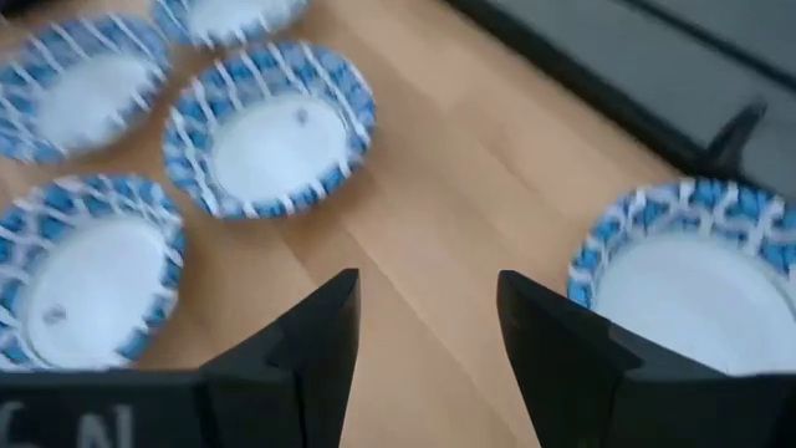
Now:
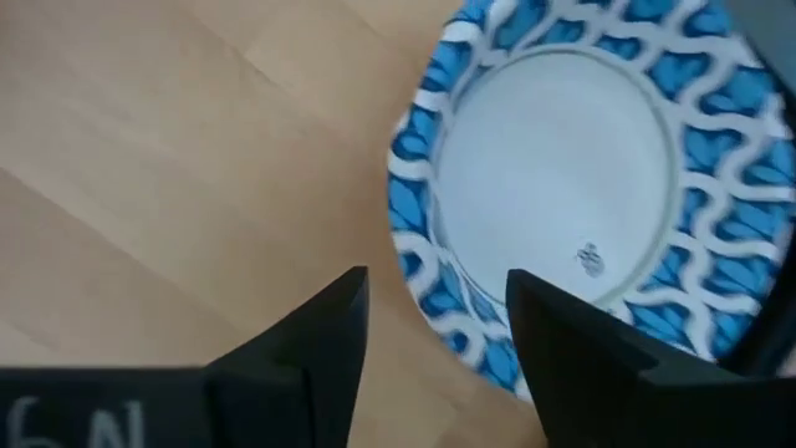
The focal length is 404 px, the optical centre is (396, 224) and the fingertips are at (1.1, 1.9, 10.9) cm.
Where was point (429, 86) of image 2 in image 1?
[596, 233]
